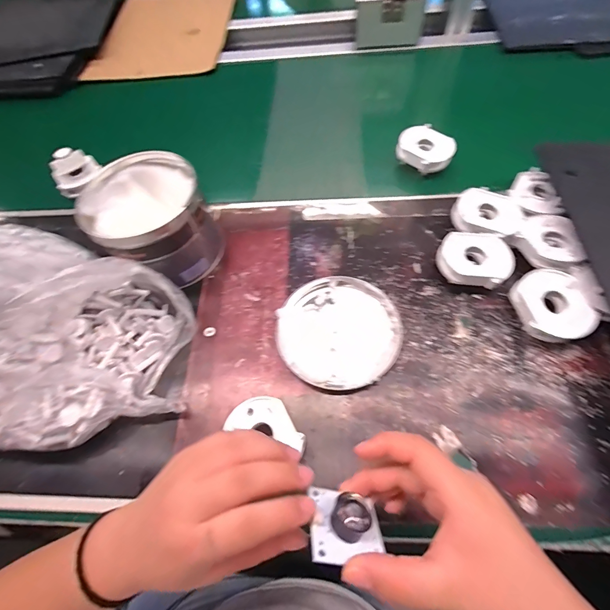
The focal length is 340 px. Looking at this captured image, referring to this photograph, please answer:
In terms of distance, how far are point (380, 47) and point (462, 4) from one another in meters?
0.159

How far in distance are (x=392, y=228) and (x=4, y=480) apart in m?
0.494

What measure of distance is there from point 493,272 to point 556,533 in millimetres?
235

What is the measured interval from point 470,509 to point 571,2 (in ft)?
3.125

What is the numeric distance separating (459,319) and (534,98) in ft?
1.916

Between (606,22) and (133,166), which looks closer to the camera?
(133,166)

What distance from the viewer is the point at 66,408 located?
0.317 metres

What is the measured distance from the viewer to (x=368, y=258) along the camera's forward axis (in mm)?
417

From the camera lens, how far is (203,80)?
67.8 centimetres

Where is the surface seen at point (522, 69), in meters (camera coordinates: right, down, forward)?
(0.417, -0.452, 0.644)

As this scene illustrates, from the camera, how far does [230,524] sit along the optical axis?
17.4 centimetres

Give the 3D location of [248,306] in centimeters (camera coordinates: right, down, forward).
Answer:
(-6.7, 0.1, 39.5)

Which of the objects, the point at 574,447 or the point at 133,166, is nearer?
the point at 574,447

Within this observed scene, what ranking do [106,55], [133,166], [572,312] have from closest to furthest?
1. [572,312]
2. [133,166]
3. [106,55]

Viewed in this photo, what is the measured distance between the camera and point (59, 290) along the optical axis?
0.999 ft

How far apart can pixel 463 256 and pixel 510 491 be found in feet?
0.747

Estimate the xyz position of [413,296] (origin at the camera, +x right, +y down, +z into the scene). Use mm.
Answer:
(124, -10, 384)

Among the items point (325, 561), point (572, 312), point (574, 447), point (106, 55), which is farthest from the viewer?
point (106, 55)

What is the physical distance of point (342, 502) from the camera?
0.641 feet

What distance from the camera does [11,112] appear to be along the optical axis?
0.793 m

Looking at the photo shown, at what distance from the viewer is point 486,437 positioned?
1.000ft

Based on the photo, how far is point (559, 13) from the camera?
25.05 inches
